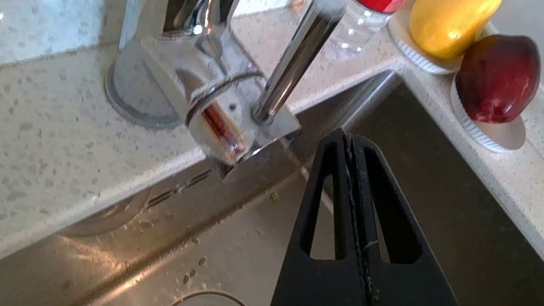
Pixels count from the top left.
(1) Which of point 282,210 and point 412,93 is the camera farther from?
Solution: point 282,210
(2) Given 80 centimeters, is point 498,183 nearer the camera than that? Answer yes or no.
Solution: yes
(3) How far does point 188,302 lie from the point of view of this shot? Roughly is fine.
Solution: 43 centimeters
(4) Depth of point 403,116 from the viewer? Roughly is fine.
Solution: 41 centimeters
